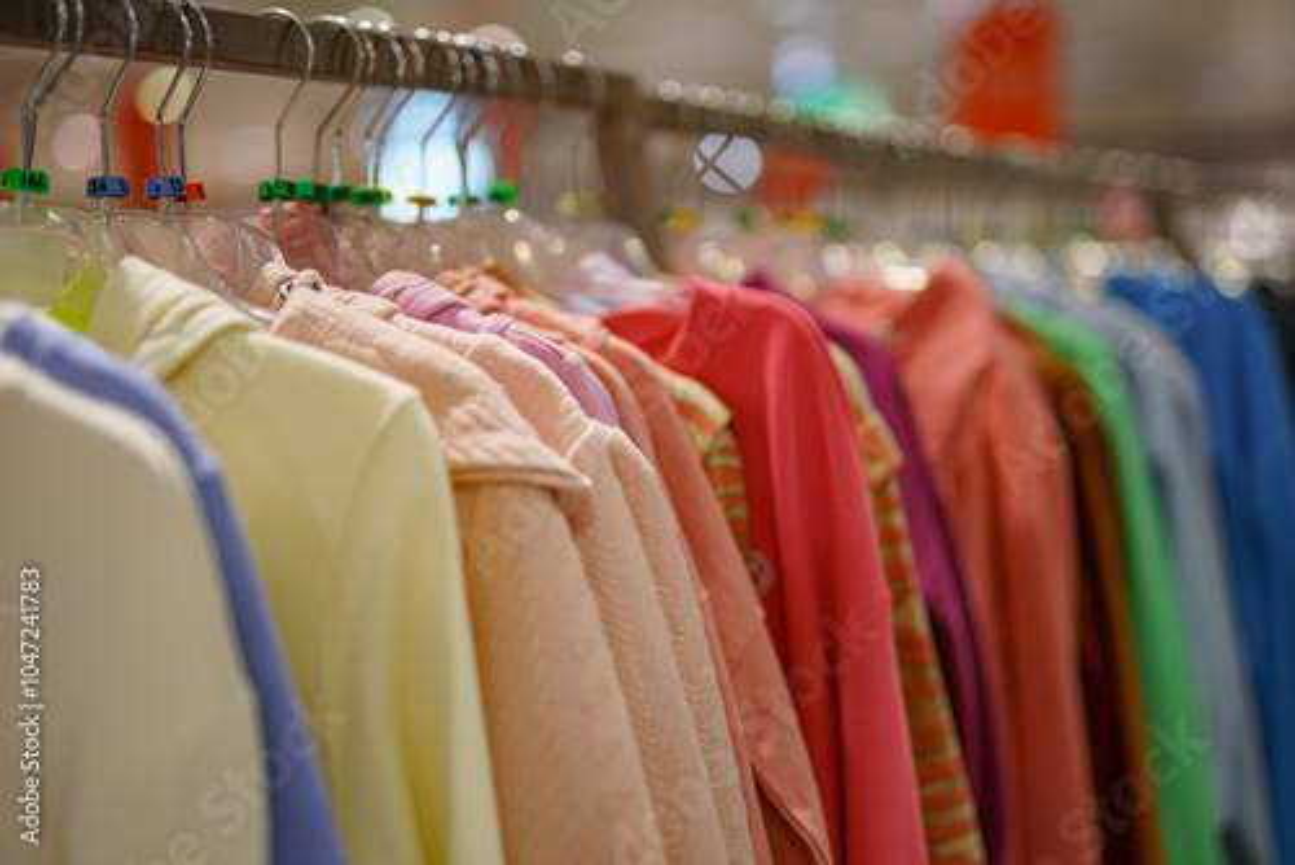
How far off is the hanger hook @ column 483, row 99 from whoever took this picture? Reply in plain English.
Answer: 99.6 cm, roughly.
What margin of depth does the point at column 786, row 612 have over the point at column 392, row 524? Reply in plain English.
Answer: About 21.2 cm.
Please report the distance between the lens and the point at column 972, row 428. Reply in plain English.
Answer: 110.9 cm or so.
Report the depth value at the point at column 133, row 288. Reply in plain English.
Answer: The point at column 133, row 288 sits about 72.5 cm away.
